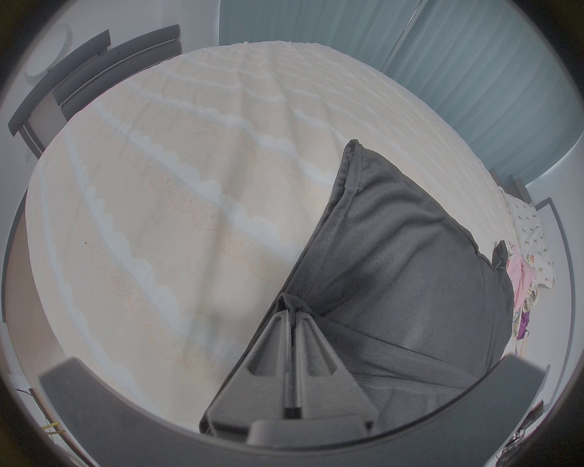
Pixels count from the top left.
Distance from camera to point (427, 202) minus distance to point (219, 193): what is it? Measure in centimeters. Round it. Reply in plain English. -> The additional distance from the camera to point (427, 202), beyond point (219, 193), is 5 cm.
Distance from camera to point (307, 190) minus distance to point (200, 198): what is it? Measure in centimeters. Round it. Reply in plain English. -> The additional distance from the camera to point (307, 190), beyond point (200, 198), is 2 cm.
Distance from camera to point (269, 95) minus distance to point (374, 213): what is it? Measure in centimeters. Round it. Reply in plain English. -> The additional distance from the camera to point (269, 95), beyond point (374, 213), is 4 cm.
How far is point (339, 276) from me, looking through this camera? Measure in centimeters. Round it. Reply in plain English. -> Point (339, 276) lies at roughly 10 cm from the camera.
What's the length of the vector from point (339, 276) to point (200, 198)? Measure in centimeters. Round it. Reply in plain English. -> The actual distance between point (339, 276) and point (200, 198) is close to 12 cm.
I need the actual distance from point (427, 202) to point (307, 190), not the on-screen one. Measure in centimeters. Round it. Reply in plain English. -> The direct distance between point (427, 202) and point (307, 190) works out to 16 cm.
